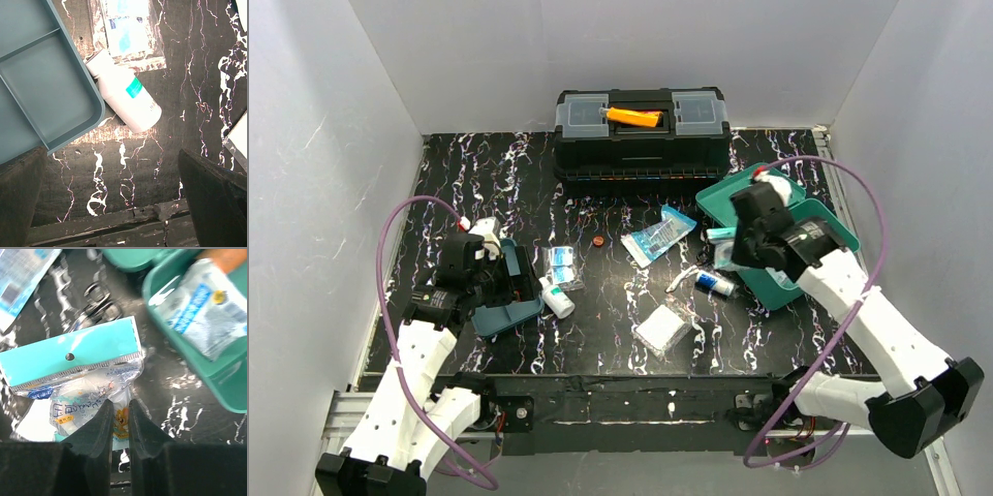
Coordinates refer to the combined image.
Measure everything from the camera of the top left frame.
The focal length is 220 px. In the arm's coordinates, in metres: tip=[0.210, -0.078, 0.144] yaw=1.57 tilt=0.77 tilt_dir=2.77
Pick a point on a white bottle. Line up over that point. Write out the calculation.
White bottle: pixel (127, 92)
Going straight down, the gripper lands at: (77, 123)
Error right in the image ≈ 0.046 m
Error up in the image ≈ 0.037 m
Image right, in the arm's axes = (cos(yaw), sin(yaw)) = (cos(1.57), sin(1.57)) = (0.001, 1.000)
Image up, in the arm's axes = (-sin(yaw), cos(yaw)) = (-1.000, 0.001)
Move = error right * image right + error up * image up = 0.046 * (0.001, 1.000) + 0.037 * (-1.000, 0.001) = (-0.037, 0.046) m
Target = tip + move = (0.210, -0.078) + (-0.037, 0.046) = (0.173, -0.032) m
Length of the move = sqrt((-0.037)^2 + 0.046^2) = 0.059 m
Lined up to begin with (within 0.02 m)? 0.059 >= 0.02, so no
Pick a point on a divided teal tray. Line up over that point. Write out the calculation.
Divided teal tray: pixel (3, 88)
Going straight down, the gripper lands at: (77, 123)
Error right in the image ≈ -0.078 m
Error up in the image ≈ 0.042 m
Image right, in the arm's axes = (cos(yaw), sin(yaw)) = (cos(1.57), sin(1.57)) = (0.001, 1.000)
Image up, in the arm's axes = (-sin(yaw), cos(yaw)) = (-1.000, 0.001)
Move = error right * image right + error up * image up = -0.078 * (0.001, 1.000) + 0.042 * (-1.000, 0.001) = (-0.042, -0.078) m
Target = tip + move = (0.210, -0.078) + (-0.042, -0.078) = (0.168, -0.156) m
Length of the move = sqrt((-0.042)^2 + (-0.078)^2) = 0.089 m
Lined up to begin with (within 0.02 m)? 0.089 >= 0.02, so no
